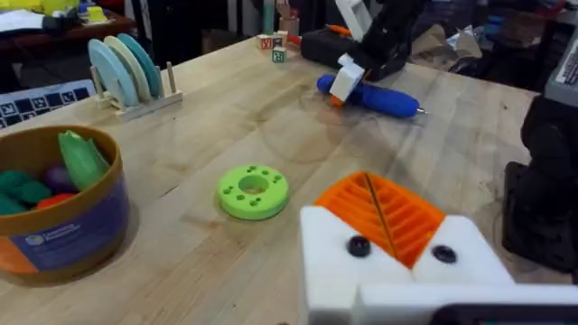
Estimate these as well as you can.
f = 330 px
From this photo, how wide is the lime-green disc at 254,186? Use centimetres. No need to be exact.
Something like 9 centimetres.
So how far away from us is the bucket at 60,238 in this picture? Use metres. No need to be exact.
The camera is 0.27 metres from the bucket at 60,238.
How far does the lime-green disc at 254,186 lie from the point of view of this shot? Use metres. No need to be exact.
The depth is 0.42 metres.
